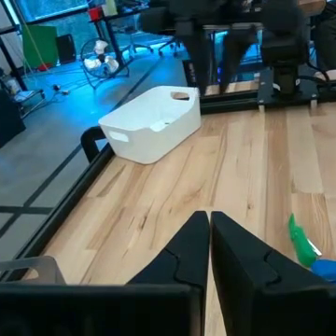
Q1. Order point x=24, y=106 and point x=146, y=158 by distance to the camera: which is closest? Reply in plain English.
A1. From the camera's viewpoint, the closer of point x=24, y=106 and point x=146, y=158 is point x=146, y=158.

Q2. Is point x=308, y=224 at a shallower depth than point x=134, y=168? True or false?
A2. True

Q3. Can you estimate how far point x=87, y=125 is from point x=24, y=106? Reply in plain English.
A3. As the crow flies, point x=24, y=106 to point x=87, y=125 is 1.38 m.

Q4. Going by depth from the camera, is point x=6, y=214 the nearer one relative to point x=32, y=111? True or false?
A4. True

Q5. How far away from the viewer does point x=87, y=125 sit? Reply in plain English.
A5. Point x=87, y=125 lies at roughly 3.21 m from the camera.

